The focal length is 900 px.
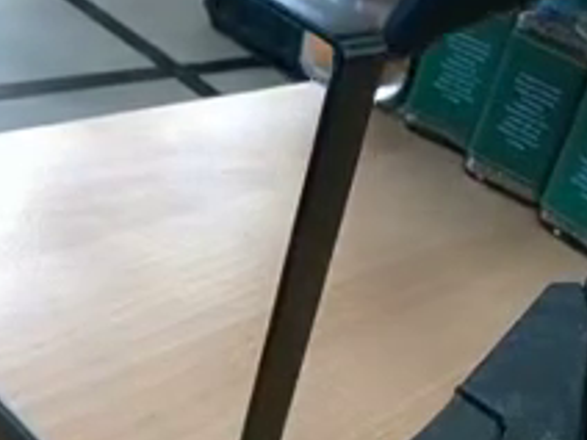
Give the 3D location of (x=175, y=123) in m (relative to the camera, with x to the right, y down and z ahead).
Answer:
(-0.047, -0.041, 0.393)

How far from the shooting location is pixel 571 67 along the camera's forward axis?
360 mm

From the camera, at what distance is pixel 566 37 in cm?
36.0

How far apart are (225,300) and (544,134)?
161mm

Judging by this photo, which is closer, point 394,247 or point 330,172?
point 330,172

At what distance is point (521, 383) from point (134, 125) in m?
0.324

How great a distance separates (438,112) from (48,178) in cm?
17.4

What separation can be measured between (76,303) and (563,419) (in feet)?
0.788

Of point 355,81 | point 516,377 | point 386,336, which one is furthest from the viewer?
point 386,336

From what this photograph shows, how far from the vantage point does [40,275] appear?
0.300 meters

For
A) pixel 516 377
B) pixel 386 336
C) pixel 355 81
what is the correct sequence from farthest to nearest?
1. pixel 386 336
2. pixel 355 81
3. pixel 516 377

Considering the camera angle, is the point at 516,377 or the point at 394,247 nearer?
the point at 516,377

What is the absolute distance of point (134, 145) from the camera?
14.62 inches

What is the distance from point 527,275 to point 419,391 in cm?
9.3

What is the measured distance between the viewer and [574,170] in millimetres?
366

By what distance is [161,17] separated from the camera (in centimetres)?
271.6

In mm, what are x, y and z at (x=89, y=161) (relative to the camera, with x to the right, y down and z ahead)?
(-73, -22, 355)

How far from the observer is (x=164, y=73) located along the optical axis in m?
2.404

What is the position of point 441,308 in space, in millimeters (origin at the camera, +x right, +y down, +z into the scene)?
(55, 33, 332)

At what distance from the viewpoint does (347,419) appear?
27.6cm

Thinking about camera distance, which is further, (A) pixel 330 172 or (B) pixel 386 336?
(B) pixel 386 336

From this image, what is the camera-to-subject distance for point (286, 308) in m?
0.151
